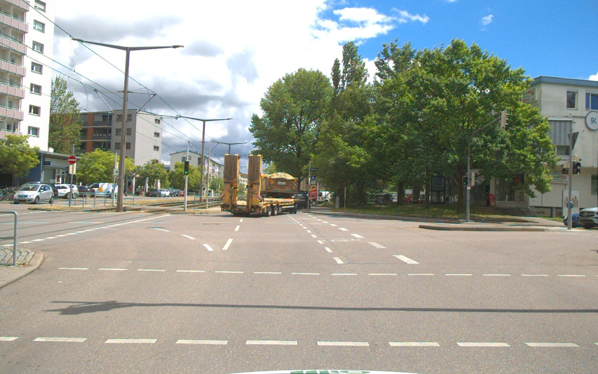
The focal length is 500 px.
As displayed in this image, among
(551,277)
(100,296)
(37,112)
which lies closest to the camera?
(100,296)

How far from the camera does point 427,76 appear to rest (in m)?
35.5

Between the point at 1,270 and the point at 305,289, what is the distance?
5164 millimetres

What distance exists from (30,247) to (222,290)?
676 centimetres

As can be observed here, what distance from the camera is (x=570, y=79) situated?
132 ft

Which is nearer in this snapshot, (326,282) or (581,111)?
(326,282)

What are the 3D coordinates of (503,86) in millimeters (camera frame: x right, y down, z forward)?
(14521, -6726, 36595)

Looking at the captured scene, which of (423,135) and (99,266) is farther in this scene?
(423,135)

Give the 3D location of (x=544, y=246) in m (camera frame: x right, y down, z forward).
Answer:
(6.72, 1.65, 14.03)

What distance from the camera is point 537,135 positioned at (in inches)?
1345

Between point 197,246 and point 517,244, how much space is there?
8939 mm

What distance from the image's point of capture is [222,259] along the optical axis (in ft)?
34.4

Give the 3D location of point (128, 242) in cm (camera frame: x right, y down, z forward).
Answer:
(-483, 152, 1381)

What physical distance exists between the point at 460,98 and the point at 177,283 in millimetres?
33801

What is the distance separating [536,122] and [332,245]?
28097mm

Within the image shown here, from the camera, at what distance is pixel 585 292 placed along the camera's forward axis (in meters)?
7.55

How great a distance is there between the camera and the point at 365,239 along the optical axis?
15.7 m

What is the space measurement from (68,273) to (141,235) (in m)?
7.70

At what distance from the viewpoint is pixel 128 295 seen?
7051 millimetres

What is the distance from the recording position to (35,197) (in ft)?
133

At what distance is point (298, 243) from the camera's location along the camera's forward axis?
14.0 metres

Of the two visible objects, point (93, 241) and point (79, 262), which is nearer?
point (79, 262)

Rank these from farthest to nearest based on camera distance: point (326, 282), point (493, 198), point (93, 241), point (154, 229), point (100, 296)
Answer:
point (493, 198), point (154, 229), point (93, 241), point (326, 282), point (100, 296)
